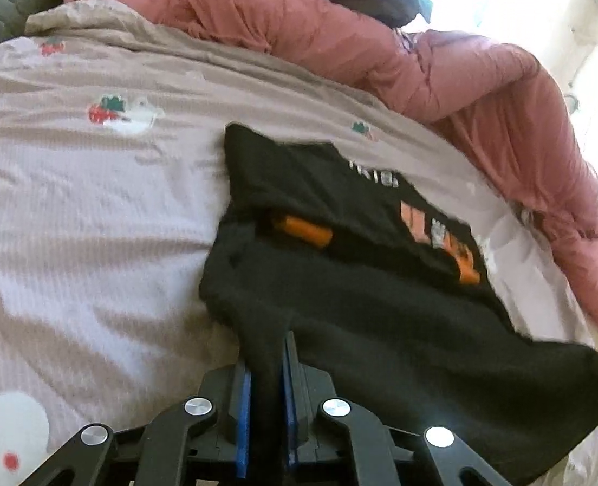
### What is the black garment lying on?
A pale patterned sheet

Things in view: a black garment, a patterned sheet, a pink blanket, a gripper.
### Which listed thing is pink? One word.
Blanket

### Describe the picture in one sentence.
A black gripper with two jaws holds part of a dark garment with orange and white markings, spread on a pale patterned sheet with a bunched pink blanket behind it.

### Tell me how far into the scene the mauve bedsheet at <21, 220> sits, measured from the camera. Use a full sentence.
Measured from the camera, the mauve bedsheet at <21, 220> is 0.188 m away.

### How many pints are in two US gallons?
16 pints

